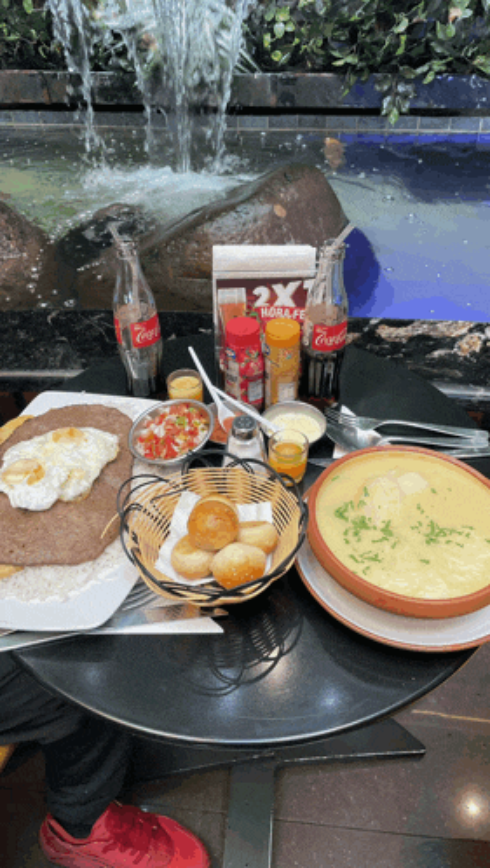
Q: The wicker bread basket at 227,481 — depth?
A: around 30.9 in
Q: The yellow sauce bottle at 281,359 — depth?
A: around 35.1 in
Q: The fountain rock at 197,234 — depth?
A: around 60.6 in
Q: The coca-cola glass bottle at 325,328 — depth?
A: around 35.1 in
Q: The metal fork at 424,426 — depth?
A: around 35.6 in
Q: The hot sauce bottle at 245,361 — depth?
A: around 35.2 in
